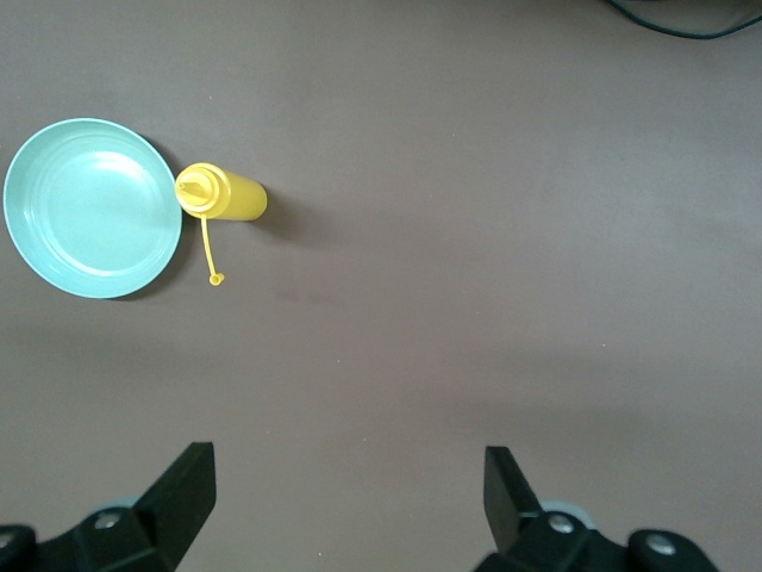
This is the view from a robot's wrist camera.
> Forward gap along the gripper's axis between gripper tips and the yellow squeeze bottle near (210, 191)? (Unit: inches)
approx. 9.3 inches
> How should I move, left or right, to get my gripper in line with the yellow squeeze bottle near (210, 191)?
left
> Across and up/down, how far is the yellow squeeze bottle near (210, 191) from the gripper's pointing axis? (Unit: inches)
5.2 inches left; 4.5 inches up
